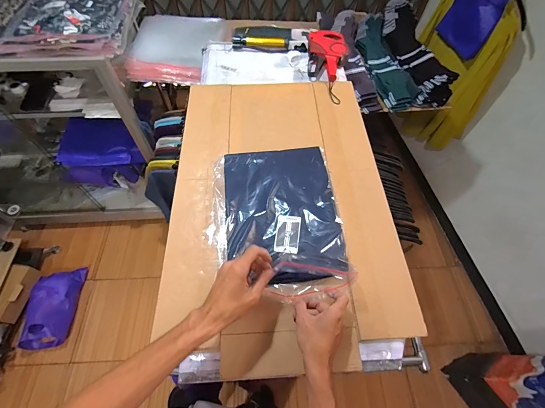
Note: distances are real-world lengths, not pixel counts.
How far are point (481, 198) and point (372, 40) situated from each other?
3.349 ft

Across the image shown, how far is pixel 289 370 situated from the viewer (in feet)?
1.611

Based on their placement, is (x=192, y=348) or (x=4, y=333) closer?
(x=192, y=348)

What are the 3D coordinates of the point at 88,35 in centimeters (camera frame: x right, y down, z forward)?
(-53.9, -49.6, 84.2)

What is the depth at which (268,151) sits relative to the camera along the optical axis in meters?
0.745

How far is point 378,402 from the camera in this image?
1252mm

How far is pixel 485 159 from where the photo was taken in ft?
4.810

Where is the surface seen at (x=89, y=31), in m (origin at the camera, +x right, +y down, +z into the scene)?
(-0.534, -0.505, 0.839)

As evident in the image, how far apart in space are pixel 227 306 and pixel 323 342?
0.536ft

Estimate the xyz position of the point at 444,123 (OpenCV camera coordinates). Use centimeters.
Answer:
(89.6, -41.7, 145.5)

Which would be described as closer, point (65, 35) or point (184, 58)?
point (65, 35)

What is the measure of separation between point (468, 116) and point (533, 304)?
94.0 centimetres

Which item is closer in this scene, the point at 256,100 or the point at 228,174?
the point at 228,174

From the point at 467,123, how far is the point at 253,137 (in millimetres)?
1295

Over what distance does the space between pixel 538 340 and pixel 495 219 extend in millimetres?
574

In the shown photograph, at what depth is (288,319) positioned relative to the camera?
20.82 inches

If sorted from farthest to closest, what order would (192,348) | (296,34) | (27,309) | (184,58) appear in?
(27,309)
(296,34)
(184,58)
(192,348)

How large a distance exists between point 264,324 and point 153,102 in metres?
1.265

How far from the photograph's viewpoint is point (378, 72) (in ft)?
3.487

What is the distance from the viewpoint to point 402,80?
1.026 meters

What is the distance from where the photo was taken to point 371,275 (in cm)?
57.8

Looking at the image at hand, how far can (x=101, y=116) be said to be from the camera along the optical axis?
105.7 centimetres

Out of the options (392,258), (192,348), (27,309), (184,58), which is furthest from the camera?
(27,309)
